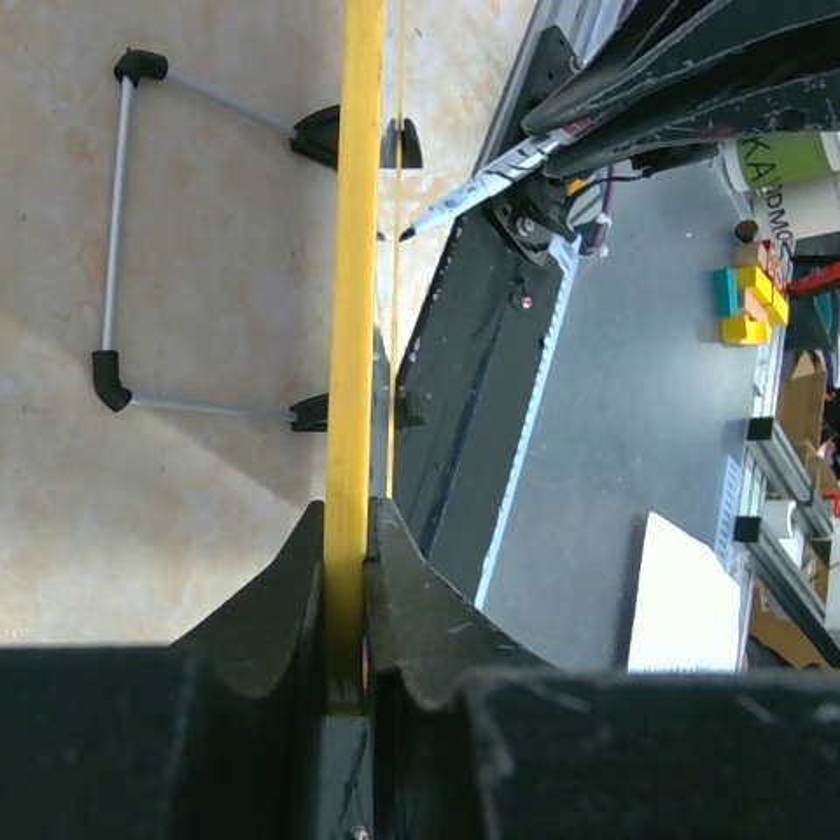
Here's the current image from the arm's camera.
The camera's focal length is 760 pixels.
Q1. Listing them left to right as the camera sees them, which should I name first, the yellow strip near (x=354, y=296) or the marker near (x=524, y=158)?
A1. the yellow strip

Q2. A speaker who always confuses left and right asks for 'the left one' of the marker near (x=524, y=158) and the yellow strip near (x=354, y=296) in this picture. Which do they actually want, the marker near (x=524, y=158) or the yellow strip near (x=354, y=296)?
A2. the marker

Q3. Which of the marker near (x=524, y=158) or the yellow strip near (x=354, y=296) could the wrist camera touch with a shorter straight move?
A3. the yellow strip

